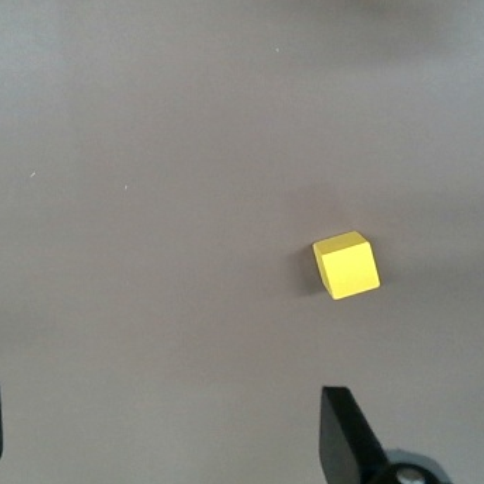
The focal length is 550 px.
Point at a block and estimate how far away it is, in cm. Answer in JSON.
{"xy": [345, 268], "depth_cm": 54.7}
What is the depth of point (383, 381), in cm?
62.3
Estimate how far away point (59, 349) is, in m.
0.618
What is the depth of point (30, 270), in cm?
60.0
